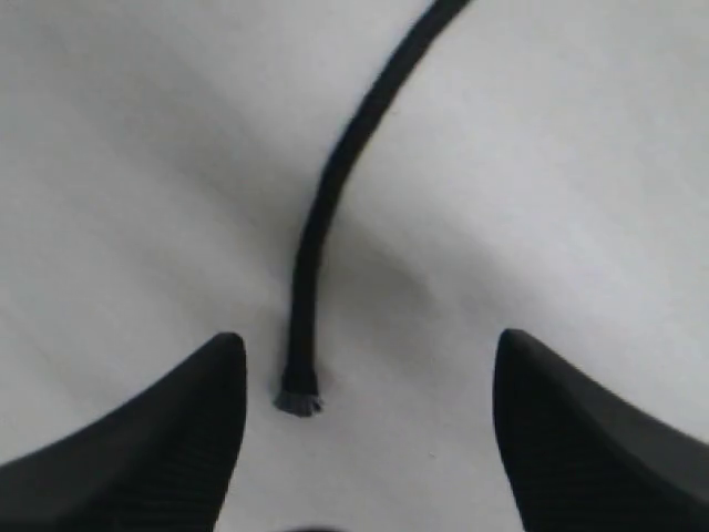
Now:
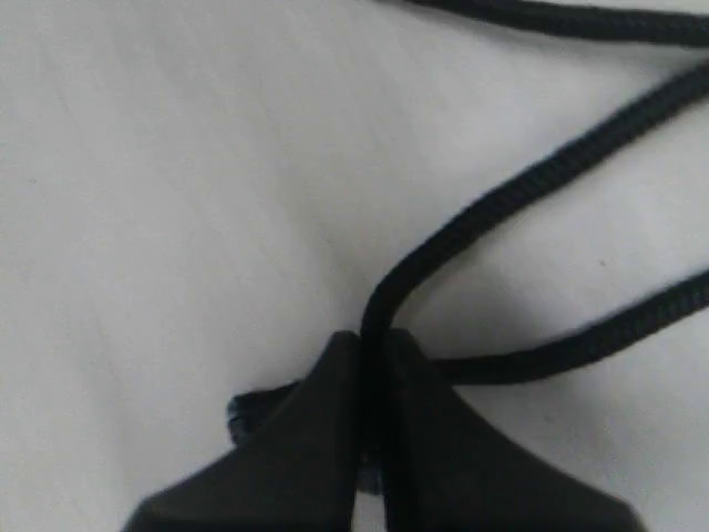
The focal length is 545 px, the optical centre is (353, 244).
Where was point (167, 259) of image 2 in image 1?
[61, 244]
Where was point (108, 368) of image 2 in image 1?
[47, 354]
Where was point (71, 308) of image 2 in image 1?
out of view
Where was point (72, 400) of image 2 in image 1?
[26, 393]
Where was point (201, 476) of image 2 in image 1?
on the gripper
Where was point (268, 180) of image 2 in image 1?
[124, 144]
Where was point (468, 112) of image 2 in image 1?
[273, 32]
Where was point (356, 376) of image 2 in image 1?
on the gripper
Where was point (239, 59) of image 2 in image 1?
[52, 42]
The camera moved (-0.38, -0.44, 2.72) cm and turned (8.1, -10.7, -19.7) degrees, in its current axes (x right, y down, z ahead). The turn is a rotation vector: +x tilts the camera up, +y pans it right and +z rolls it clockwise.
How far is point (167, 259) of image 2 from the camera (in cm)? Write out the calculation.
Same point in image 1: (61, 244)
Lens distortion: small
Without the rotation = (61, 244) rotated by (-8.1, 10.7, 19.7) degrees = (183, 242)
Parallax in y = 242 - 259 = -17 px
Pixels from centre = 242 - 244 = -2 px
Depth = (focal length * move down - pixels from centre * move ahead) / parallax = (545 * (-0.44) - (-2) * 2.72) / (-17) = (-239.8 - (-5.44)) / (-17) = -234.36 / (-17) = 13.8 cm
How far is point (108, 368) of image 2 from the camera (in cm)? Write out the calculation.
Same point in image 1: (47, 354)
Lens distortion: small
Without the rotation = (47, 354) rotated by (-8.1, 10.7, 19.7) degrees = (132, 334)
Parallax in y = 334 - 368 = -34 px
Pixels from centre = 334 - 244 = 90 px
Depth = (focal length * move down - pixels from centre * move ahead) / parallax = (545 * (-0.44) - 90 * 2.72) / (-34) = (-239.8 - 244.8) / (-34) = -484.6 / (-34) = 14.3 cm
